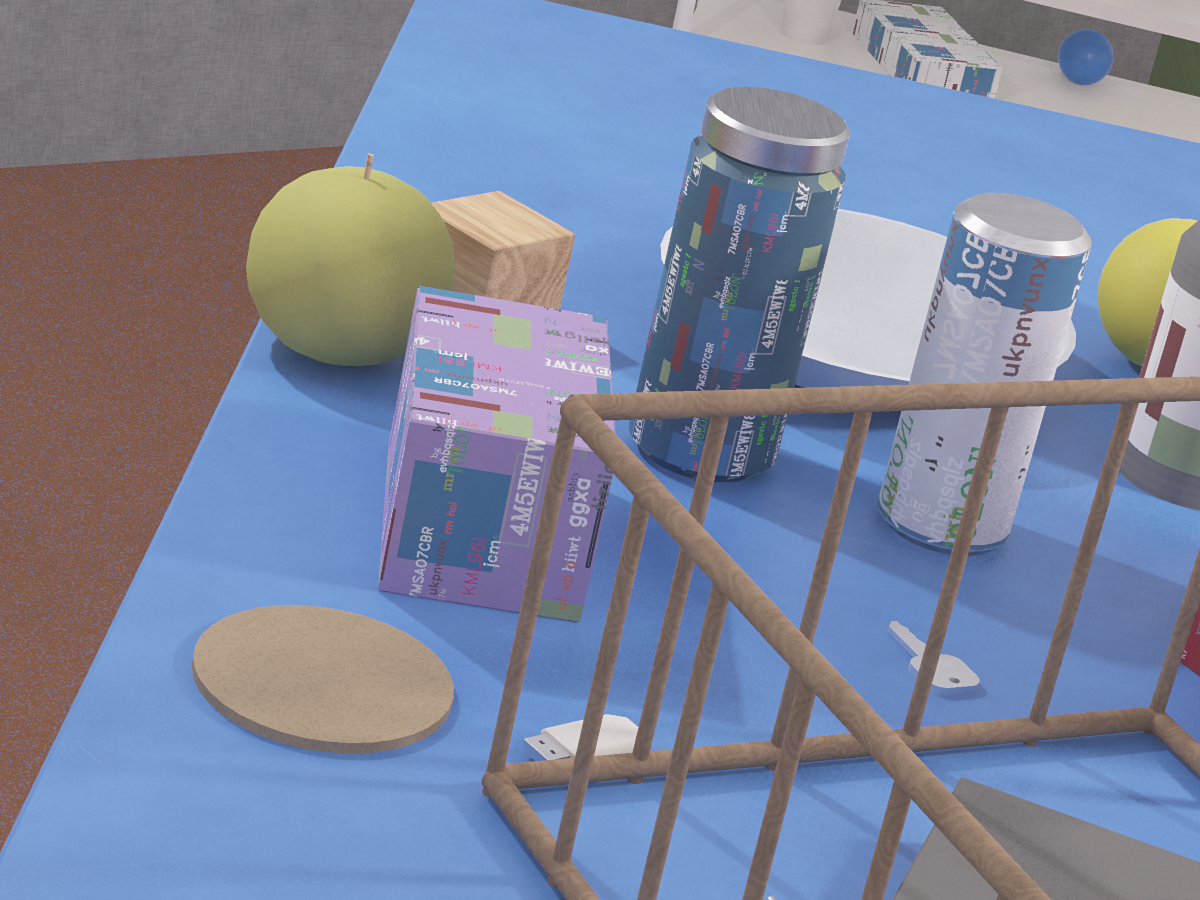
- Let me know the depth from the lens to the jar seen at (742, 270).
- The camera sees the jar seen at (742, 270) at a depth of 121.2 cm.
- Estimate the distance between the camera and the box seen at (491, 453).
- The estimated depth of the box seen at (491, 453) from the camera is 110.2 cm.
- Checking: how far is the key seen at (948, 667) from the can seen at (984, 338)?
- The estimated distance from the can seen at (984, 338) to the key seen at (948, 667) is 13.1 cm.
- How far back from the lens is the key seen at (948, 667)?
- The key seen at (948, 667) has a depth from the camera of 115.0 cm.
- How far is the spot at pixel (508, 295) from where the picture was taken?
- The photo places the spot at pixel (508, 295) at a depth of 132.3 cm.
